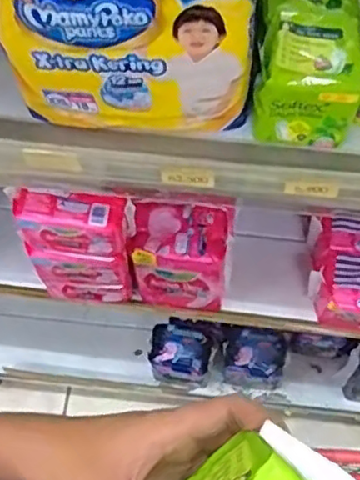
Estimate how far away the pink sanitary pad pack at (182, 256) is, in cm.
90.4
